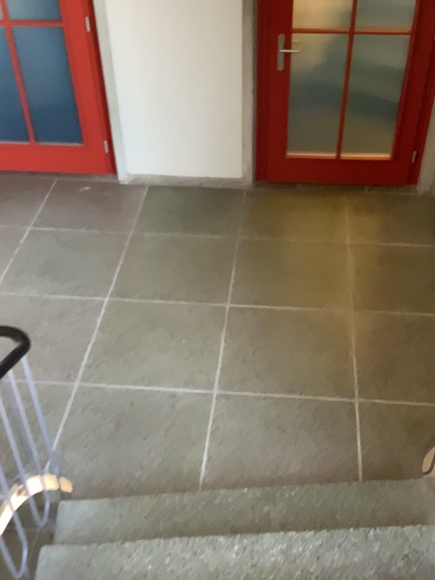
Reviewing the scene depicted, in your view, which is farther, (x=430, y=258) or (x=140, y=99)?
(x=140, y=99)

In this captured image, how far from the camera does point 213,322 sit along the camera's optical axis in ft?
12.8

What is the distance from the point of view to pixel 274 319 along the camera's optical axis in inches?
154

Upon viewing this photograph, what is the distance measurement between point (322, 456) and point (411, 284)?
1.40m

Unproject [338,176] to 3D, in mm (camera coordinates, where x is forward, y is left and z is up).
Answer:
(4889, -867, 819)

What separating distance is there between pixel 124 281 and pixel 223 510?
1800 mm

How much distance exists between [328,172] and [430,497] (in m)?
2.67

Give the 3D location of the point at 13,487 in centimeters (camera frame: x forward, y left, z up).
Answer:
(289, 85, -83)

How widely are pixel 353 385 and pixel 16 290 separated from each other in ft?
6.80

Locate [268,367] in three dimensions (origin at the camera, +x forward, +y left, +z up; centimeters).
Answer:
(363, -27, -41)

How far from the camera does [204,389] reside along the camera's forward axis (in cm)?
353

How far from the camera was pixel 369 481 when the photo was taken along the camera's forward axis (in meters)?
3.08

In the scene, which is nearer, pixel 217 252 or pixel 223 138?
pixel 217 252

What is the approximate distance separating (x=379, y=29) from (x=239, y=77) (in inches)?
36.7

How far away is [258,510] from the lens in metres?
2.77

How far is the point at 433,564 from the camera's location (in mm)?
2433

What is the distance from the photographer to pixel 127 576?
2387 mm

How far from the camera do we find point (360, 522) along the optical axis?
2689 millimetres

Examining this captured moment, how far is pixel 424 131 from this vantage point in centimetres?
461

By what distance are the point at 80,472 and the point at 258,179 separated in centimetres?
257
